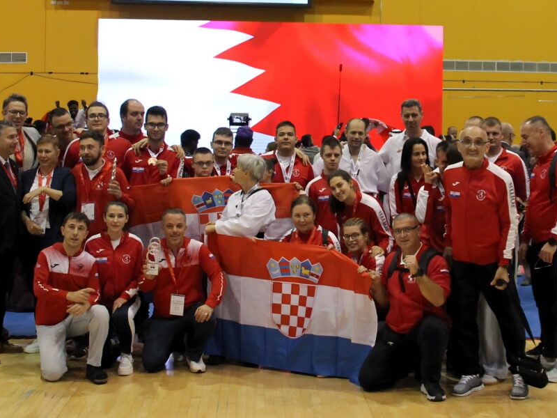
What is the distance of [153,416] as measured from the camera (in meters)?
4.29

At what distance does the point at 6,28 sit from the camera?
54.2 feet

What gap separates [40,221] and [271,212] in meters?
2.04

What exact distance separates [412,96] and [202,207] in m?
11.1

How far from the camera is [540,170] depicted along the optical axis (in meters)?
5.15

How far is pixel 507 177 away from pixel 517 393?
1.57 m

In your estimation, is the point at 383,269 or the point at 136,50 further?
the point at 136,50

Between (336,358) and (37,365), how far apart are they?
8.17 feet

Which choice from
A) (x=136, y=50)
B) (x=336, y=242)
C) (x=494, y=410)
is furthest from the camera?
(x=136, y=50)

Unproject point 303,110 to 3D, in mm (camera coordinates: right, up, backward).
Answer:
(609, 2427, -15895)

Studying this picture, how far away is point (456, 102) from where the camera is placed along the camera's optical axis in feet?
57.8

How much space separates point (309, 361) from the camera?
17.1ft

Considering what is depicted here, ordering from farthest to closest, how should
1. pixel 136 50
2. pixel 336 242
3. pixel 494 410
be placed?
pixel 136 50, pixel 336 242, pixel 494 410

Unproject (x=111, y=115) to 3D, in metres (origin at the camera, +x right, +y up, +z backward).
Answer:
(-3.89, 2.16, -15.02)

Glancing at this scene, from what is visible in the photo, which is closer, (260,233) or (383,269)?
(383,269)

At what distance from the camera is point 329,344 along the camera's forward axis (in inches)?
203

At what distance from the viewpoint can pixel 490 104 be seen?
17.6 m

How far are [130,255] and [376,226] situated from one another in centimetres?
209

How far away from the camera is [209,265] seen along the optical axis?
17.7 ft

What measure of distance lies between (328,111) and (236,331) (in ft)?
36.2

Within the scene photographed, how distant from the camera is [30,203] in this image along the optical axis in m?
5.73

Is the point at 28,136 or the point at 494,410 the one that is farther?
the point at 28,136

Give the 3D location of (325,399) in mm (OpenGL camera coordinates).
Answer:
(340, -1376, -4662)
